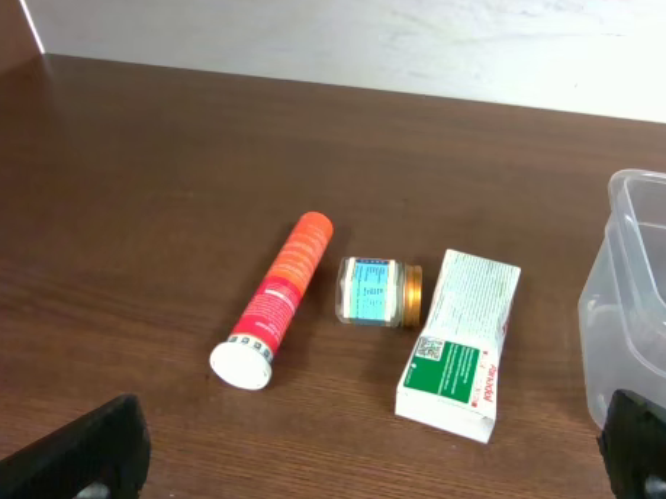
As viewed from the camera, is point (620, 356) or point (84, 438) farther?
point (620, 356)

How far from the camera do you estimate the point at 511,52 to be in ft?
1.735

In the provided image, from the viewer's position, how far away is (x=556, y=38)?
1.663ft

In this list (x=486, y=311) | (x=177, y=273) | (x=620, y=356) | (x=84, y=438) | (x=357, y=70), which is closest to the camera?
(x=84, y=438)

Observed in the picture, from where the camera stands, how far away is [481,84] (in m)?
0.560

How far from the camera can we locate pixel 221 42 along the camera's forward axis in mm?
608

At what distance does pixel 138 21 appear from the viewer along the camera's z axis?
0.619 meters

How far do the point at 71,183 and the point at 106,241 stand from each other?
0.319 feet

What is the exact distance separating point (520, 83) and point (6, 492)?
59.8 cm

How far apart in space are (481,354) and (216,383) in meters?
0.150

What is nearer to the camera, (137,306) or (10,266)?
(137,306)

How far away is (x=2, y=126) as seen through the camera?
0.518 m

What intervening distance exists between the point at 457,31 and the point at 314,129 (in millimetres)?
204

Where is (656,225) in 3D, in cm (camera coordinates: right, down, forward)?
(20.2, -1.5, 27.4)

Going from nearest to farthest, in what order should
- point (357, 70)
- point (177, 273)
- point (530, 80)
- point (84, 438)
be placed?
point (84, 438), point (177, 273), point (530, 80), point (357, 70)

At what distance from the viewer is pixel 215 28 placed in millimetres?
600

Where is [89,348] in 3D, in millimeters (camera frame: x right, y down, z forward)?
(-146, 60, 298)

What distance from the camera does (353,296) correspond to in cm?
28.4

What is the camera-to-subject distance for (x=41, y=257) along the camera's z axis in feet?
1.189

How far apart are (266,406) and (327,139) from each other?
31.0cm

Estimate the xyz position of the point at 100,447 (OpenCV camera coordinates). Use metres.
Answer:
(-0.039, 0.034, 0.084)

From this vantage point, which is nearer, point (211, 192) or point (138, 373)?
point (138, 373)
